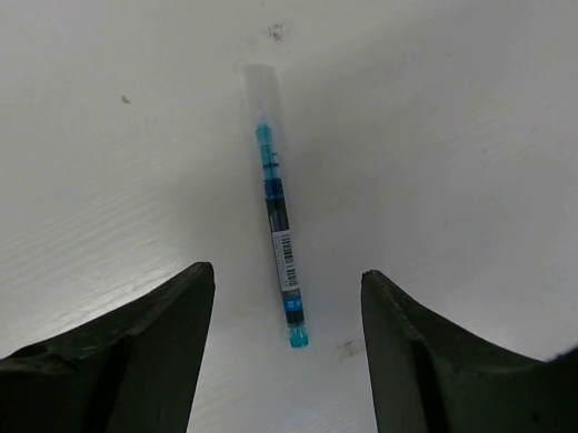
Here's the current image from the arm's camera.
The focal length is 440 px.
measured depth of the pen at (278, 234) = 218 mm
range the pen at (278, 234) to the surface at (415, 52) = 120 mm
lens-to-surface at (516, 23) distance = 234 mm
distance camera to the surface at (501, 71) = 234 mm
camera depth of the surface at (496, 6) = 233 mm
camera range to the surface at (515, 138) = 235 mm
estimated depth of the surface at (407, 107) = 229 mm
